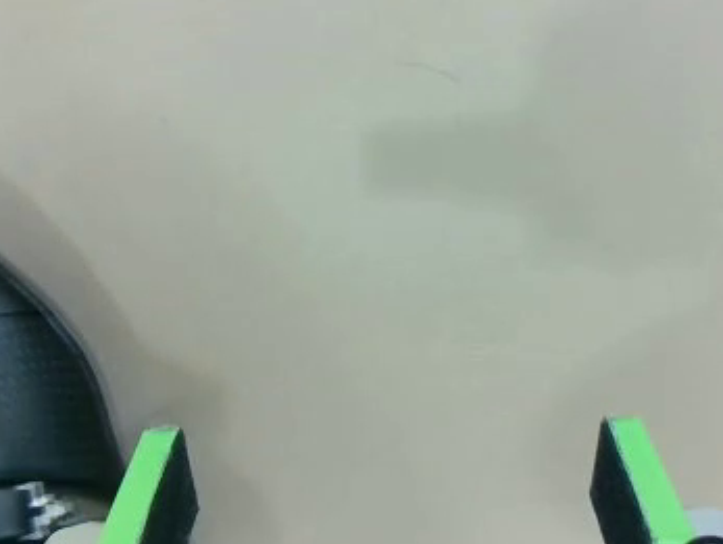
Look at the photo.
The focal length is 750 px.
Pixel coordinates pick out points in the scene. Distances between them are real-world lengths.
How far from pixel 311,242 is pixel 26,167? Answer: about 0.154m
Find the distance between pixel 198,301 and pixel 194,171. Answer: about 0.064m
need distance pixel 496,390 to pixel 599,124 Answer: about 0.134m
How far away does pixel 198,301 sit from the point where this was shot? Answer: about 0.365m
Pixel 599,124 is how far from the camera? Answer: about 0.313m
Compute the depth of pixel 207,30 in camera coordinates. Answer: about 0.325m
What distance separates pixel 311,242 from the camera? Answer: about 0.348m
